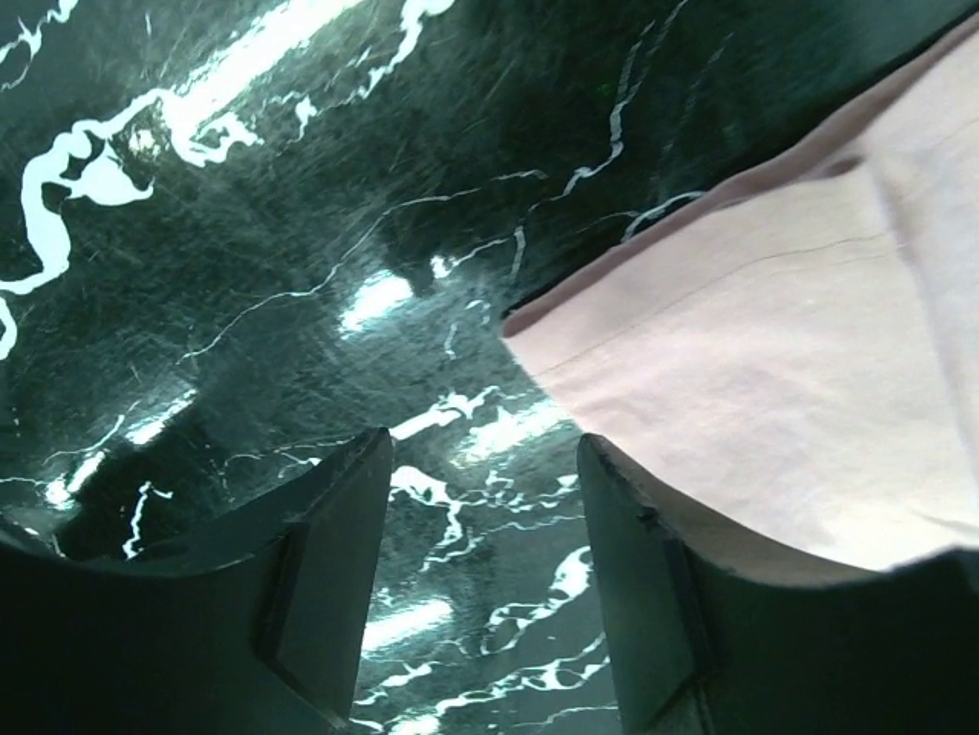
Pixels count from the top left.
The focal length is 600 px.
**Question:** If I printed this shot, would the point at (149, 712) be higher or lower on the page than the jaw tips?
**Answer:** lower

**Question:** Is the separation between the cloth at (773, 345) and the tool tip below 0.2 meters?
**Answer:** yep

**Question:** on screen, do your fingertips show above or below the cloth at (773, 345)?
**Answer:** below

